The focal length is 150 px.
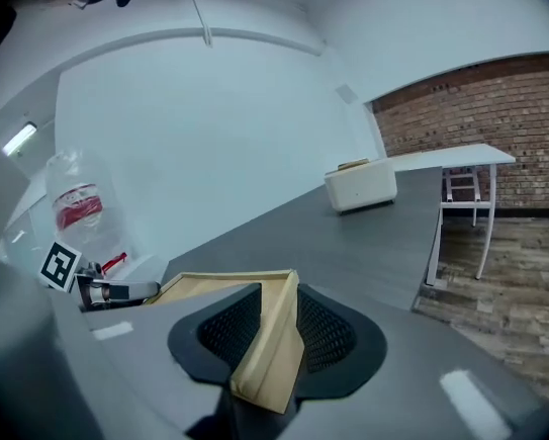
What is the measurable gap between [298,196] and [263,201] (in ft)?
0.845

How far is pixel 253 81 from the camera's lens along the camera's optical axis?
0.812 m

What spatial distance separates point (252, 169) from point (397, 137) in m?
1.580

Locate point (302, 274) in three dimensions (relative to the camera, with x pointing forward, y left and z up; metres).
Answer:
(0.266, -0.051, -0.099)

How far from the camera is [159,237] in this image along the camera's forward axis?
632 millimetres

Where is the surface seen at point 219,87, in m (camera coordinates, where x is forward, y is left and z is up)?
(0.716, 0.335, 0.787)

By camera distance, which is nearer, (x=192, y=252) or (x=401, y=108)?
(x=192, y=252)

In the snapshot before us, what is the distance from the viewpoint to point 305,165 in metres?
1.040

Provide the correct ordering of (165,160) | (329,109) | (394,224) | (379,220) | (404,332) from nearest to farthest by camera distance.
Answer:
1. (404,332)
2. (394,224)
3. (379,220)
4. (165,160)
5. (329,109)

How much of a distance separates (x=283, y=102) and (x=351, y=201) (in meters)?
0.956

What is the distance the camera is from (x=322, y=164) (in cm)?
111.8

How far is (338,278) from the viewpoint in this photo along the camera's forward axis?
22.1 centimetres

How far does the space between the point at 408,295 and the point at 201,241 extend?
0.797 m

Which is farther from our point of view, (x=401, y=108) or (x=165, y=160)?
(x=401, y=108)

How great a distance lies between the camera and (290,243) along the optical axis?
1.339 feet

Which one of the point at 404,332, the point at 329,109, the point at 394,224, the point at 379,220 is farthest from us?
the point at 329,109

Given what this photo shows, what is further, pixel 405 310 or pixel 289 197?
pixel 289 197

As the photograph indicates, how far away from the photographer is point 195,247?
2.360 ft

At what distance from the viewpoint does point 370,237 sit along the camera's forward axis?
0.284 metres

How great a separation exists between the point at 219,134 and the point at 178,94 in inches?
13.23

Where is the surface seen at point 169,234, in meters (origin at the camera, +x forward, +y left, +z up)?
(0.655, 0.503, -0.069)

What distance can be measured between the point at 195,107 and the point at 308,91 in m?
0.944

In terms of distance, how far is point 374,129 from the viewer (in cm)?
131.2
